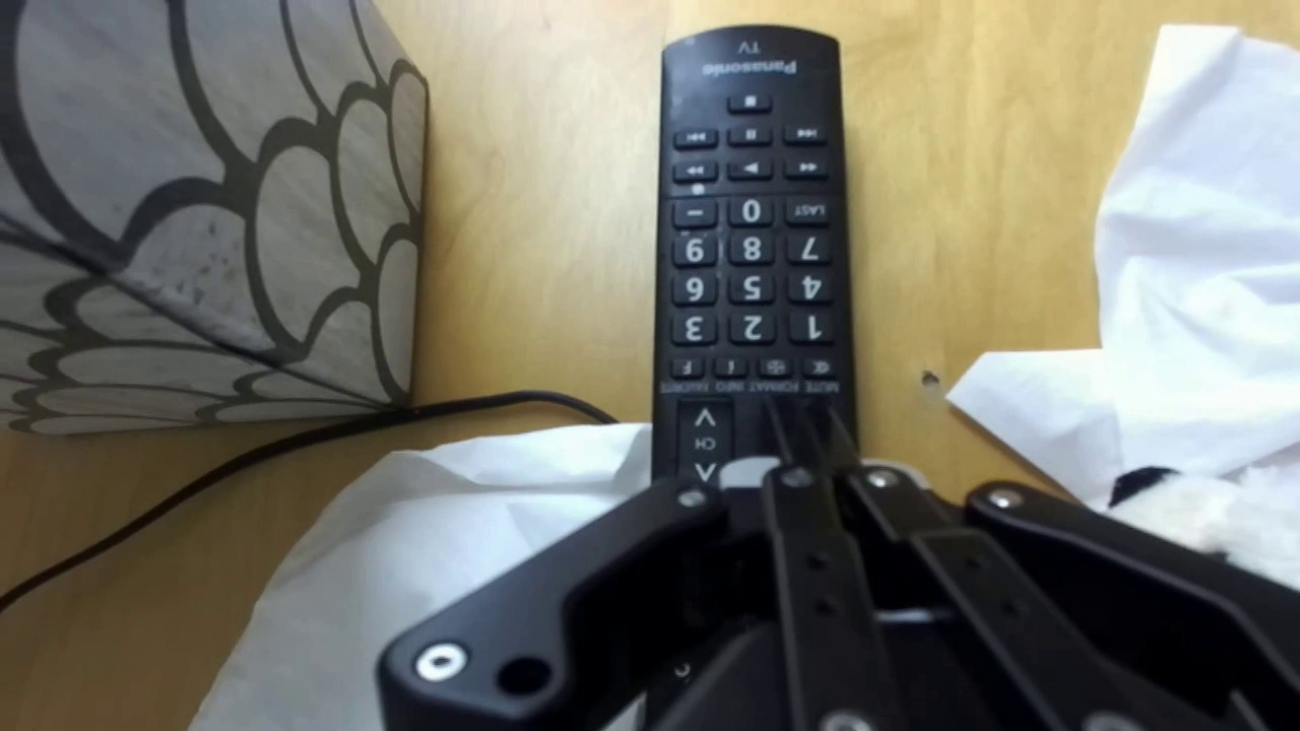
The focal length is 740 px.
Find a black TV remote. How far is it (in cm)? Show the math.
Location: (752, 280)
Opposite edges: (657, 253), (847, 257)
Apparent size = √((847 - 657)² + (257 - 253)²) = 190 px
Physical size ≈ 4.9 cm
Depth = focal length × physical size / apparent size = 740 × 4.9 / 190 = 19.1 cm
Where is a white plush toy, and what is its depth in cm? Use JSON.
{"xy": [1234, 521], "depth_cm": 13.8}
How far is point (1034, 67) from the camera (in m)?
0.225
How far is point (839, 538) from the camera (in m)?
0.102
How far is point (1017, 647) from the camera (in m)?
0.080
